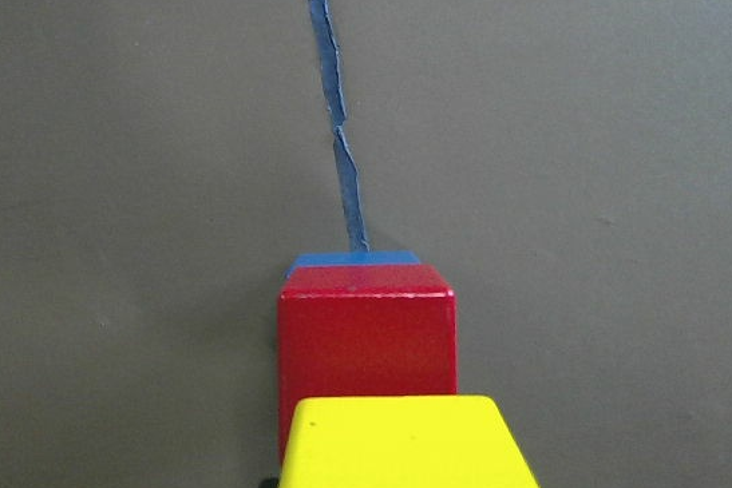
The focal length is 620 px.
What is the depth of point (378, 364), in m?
0.170
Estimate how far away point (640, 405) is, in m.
0.271
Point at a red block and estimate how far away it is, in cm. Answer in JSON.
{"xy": [366, 333], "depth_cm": 17.0}
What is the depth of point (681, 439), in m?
0.271
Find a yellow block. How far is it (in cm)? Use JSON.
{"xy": [400, 449], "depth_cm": 13.4}
